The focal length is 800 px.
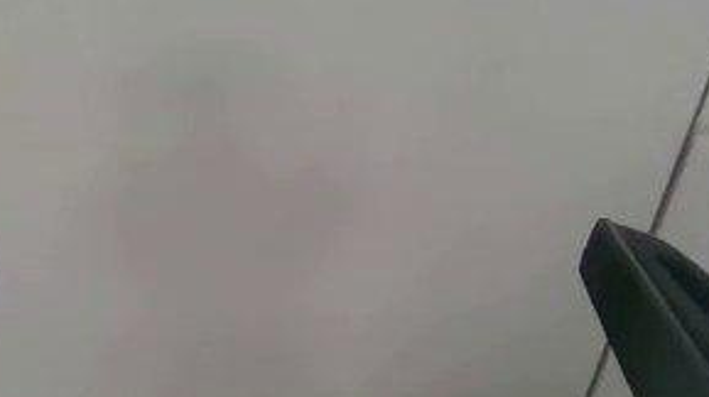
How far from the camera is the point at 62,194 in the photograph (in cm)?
36.7

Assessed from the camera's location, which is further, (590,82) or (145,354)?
(145,354)

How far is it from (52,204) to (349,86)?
15.1 cm

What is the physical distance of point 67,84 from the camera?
1.098 ft

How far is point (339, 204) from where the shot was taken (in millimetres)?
393

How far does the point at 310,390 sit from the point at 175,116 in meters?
0.20

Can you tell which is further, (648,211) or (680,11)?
(648,211)

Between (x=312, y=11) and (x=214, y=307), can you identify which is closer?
(x=312, y=11)

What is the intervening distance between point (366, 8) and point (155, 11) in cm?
8.5

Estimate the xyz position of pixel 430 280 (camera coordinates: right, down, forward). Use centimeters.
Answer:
(3.8, 4.5, 43.1)

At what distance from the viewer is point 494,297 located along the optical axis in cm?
44.4

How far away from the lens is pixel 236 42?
1.100 feet

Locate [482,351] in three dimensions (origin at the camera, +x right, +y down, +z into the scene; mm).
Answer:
(72, 90, 469)

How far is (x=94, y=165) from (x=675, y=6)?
0.26 metres

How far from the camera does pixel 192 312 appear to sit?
42.4 cm

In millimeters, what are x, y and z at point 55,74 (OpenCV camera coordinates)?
(-128, -53, 331)

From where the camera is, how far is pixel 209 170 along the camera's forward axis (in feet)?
1.22

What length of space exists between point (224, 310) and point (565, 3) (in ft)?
0.73

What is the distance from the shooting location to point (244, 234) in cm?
39.6

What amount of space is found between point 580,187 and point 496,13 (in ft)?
0.34

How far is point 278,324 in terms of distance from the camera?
0.44 m
